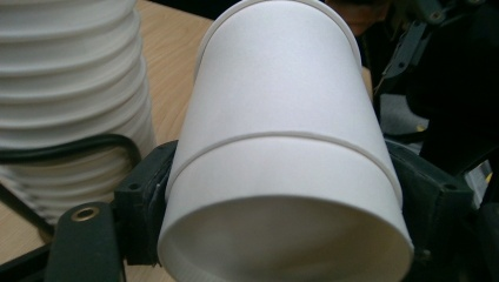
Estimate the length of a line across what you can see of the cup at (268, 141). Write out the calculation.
Actual size ≈ 5.8 cm
Opposite edges: (179, 141), (384, 141)
Apparent size = 384 - 179 = 205 px
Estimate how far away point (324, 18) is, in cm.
9.5
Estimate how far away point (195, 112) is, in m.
0.078
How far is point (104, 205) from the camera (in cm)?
6.7
